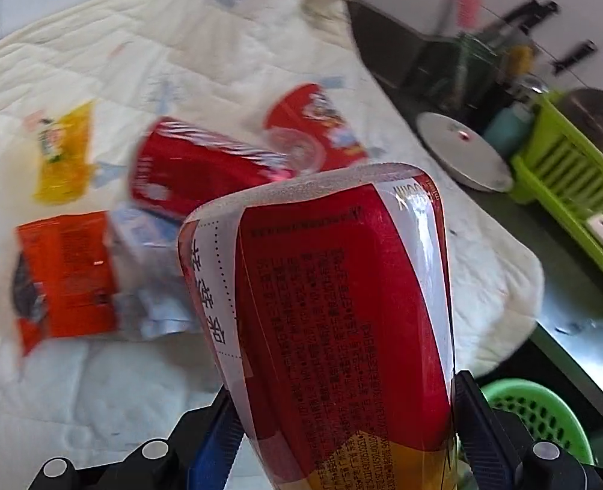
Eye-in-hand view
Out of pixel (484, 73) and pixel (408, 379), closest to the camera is pixel (408, 379).
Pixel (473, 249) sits 414 mm from the camera.
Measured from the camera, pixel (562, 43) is 582 mm away.
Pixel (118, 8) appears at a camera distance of 311 mm.
